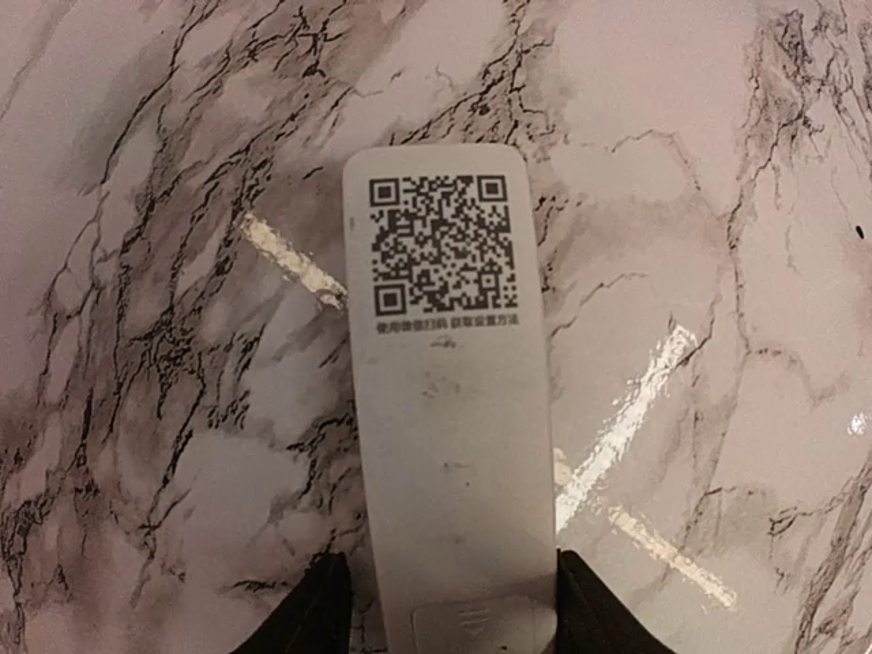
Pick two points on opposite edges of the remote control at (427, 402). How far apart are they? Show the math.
Physical size ≈ 3.4 cm
Opposite edges: (357, 408), (547, 394)
Size in pixels = √((547 − 357)² + (408 − 394)²) = 191 px
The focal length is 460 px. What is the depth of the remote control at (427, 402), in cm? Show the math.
Depth = focal length × physical size ÷ size in pixels = 460 × 3.4 ÷ 191 = 8.2 cm
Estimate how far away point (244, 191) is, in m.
0.098
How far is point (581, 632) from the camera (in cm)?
6.8
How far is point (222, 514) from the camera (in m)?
0.094
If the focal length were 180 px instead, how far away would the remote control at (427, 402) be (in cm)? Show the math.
Depth = focal length × physical size ÷ size in pixels = 180 × 3.4 ÷ 191 = 3.2 cm
